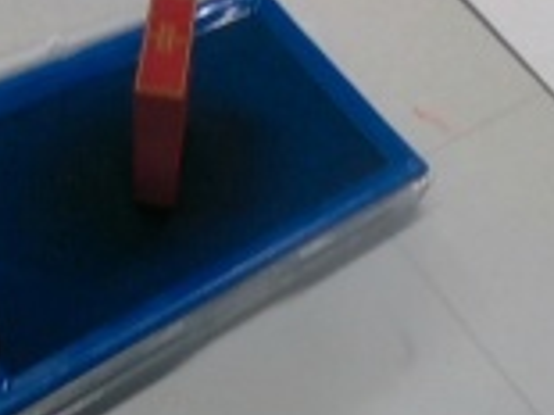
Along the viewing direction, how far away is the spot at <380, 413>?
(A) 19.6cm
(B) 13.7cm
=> A
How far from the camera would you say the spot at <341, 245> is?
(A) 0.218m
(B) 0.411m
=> A
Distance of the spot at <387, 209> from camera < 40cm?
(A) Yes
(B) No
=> A
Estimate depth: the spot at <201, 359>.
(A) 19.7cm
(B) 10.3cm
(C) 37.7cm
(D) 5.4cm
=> A
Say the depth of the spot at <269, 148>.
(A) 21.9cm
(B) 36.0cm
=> A
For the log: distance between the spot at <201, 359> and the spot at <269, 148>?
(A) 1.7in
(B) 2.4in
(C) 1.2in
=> B
